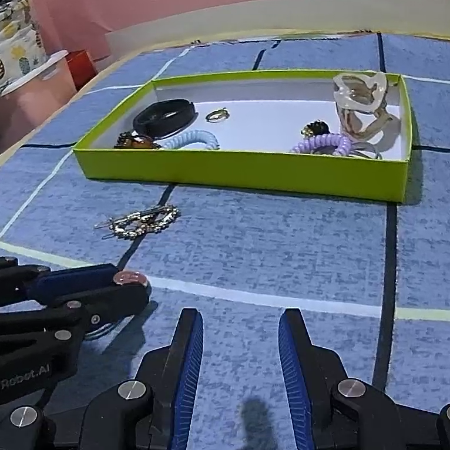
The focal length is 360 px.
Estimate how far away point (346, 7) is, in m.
1.189
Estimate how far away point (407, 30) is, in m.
1.159
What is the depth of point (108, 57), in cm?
170.8
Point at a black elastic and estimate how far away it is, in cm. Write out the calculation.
Position in the image: (160, 120)
Edge pixels: (133, 127), (194, 110)
Size in the image = √((194 − 133)² + (127 − 110)²) = 63 px
Real size ≈ 6.3 cm
Depth = focal length × real size / size in the image = 360 × 6.3 / 63 = 36.0 cm
